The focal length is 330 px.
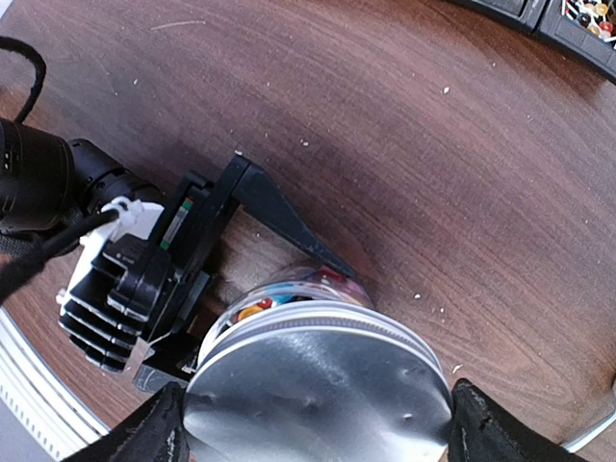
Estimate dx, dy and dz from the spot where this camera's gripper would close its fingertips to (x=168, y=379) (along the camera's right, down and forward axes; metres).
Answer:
(-0.078, 0.025, 0.056)

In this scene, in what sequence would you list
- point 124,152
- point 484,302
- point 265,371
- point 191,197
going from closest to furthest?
point 265,371 < point 191,197 < point 484,302 < point 124,152

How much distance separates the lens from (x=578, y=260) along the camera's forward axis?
205 mm

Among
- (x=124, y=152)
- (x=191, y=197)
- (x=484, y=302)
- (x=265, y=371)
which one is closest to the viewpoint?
(x=265, y=371)

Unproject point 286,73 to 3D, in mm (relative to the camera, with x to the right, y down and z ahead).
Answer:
(-19, -115, 222)

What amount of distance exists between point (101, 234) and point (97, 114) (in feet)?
0.702

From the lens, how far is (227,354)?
0.077 metres

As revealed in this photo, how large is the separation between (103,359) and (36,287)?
0.214 meters

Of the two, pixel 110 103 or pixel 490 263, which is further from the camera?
pixel 110 103

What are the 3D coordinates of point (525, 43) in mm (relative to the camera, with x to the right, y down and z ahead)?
(184, -160, 209)

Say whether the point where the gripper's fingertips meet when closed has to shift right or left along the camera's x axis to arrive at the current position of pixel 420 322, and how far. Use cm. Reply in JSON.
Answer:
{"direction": "right", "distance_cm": 7.4}

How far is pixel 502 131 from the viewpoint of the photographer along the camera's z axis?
211 mm

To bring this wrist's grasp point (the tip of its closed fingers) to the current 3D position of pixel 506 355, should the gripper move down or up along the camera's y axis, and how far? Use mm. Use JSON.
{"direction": "down", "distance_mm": 44}

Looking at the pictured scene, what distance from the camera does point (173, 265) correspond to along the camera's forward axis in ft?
0.498

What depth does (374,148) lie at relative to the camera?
0.218 metres

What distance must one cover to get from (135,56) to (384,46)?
0.213m

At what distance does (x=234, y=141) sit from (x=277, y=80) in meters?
0.056

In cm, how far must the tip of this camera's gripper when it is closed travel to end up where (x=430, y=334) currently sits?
14.8

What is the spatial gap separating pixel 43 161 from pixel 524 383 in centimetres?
35.8

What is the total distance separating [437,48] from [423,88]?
0.130 ft

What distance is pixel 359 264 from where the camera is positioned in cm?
21.8

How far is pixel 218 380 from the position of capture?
0.251 ft

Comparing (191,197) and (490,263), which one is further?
(490,263)

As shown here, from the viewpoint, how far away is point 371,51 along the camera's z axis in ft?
0.716

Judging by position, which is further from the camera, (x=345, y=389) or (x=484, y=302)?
(x=484, y=302)

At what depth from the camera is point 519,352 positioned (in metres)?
0.208

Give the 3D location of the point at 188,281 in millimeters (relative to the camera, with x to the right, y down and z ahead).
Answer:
(-70, 30, 174)
